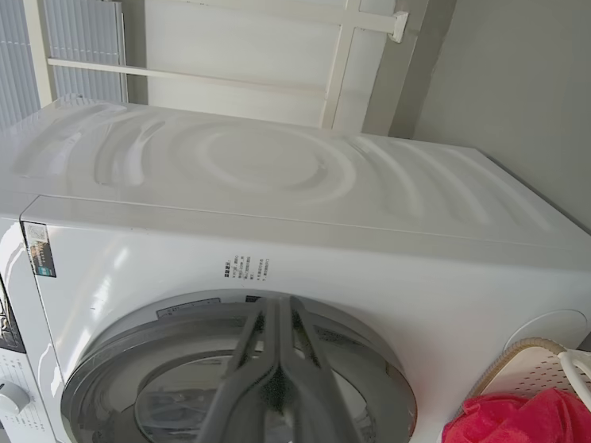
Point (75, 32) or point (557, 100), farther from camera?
point (75, 32)
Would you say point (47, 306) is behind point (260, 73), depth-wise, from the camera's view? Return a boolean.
false
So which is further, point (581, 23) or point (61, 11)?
point (61, 11)
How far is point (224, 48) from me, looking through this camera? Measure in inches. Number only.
48.9
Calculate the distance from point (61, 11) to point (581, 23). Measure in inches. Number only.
46.9
